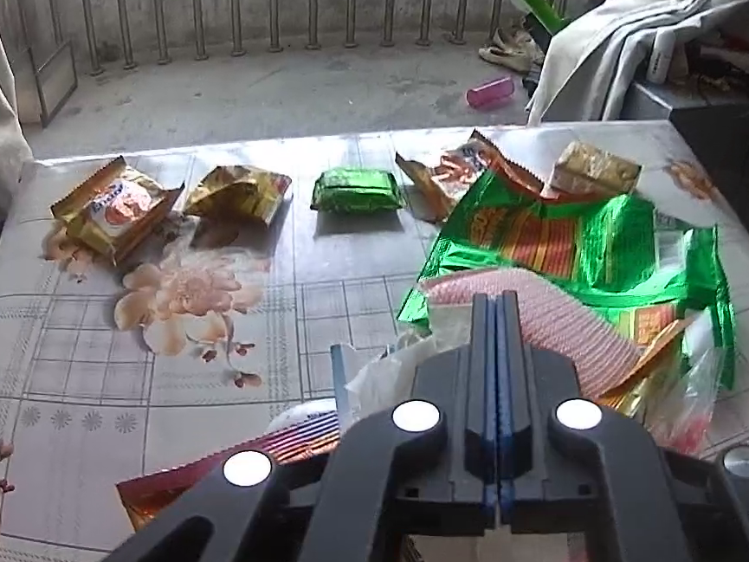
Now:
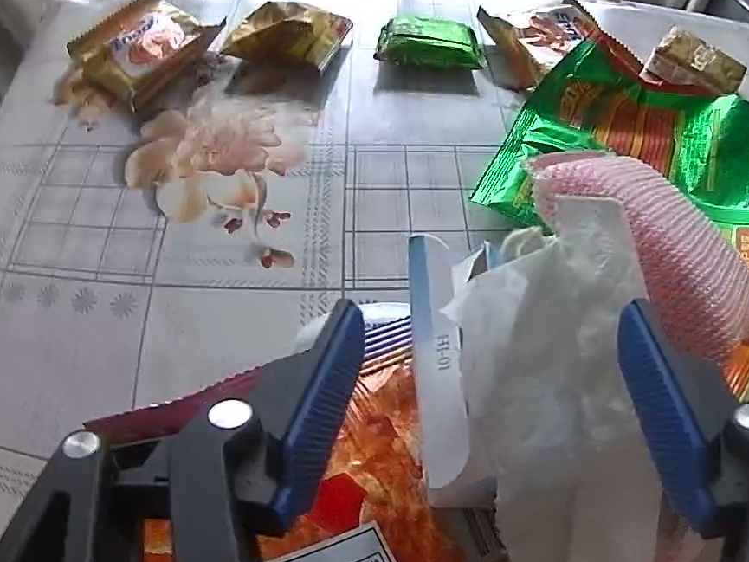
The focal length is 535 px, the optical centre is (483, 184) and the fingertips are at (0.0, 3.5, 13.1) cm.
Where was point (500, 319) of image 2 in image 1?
[382, 391]
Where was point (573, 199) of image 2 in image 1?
[439, 308]
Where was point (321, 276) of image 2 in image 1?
[284, 391]
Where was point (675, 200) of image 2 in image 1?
[550, 296]
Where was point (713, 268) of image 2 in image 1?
[579, 344]
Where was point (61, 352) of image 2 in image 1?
[76, 462]
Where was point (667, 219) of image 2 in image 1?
[537, 312]
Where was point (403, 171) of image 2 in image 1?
[342, 301]
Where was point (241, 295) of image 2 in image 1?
[221, 410]
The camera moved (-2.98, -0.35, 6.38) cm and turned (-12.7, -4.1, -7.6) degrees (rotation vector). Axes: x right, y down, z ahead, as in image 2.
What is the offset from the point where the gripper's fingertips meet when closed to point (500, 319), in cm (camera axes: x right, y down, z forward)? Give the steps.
Match in image 1: (382, 391)
Lens distortion: too large to triangulate
Depth by eye ≈ 12.0 cm
Right of the camera = (x − centre x) × depth / focal length = (500 − 483) × 12.0 / 535 = 0.4 cm
Down from the camera = (y − centre y) × depth / focal length = (319 − 184) × 12.0 / 535 = 3.0 cm
From the fingertips = (right, down, depth) − fingertips = (0.4, 3.0, 12.0) − (0.0, 3.5, 13.1) = (0.4, -0.5, -1.1) cm
Between the fingers? yes
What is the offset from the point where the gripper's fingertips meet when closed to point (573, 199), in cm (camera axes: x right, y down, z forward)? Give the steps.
Match in image 1: (439, 308)
Lens distortion: small
Corrected for the turn = (439, 308) rotated by (12.7, 4.1, 7.6) degrees = (470, 183)
Shift in x = 470 − 573 = -103 px
Pixels from centre = 470 − 483 = -13 px
Depth = (focal length × move right − pixels from centre × move ahead) / shift = (535 × (-2.98) − (-13) × 6.38) / (-103) = (-1594.3 − (-82.94)) / (-103) = -1511.36 / (-103) = 14.7 cm
Right of the camera = (x − centre x) × depth / focal length = (573 − 483) × 14.7 / 535 = 2.5 cm
Down from the camera = (y − centre y) × depth / focal length = (199 − 184) × 14.7 / 535 = 0.4 cm
From the fingertips = (right, down, depth) − fingertips = (2.5, 0.4, 14.7) − (0.0, 3.5, 13.1) = (2.5, -3.1, 1.6) cm
Between the fingers? no
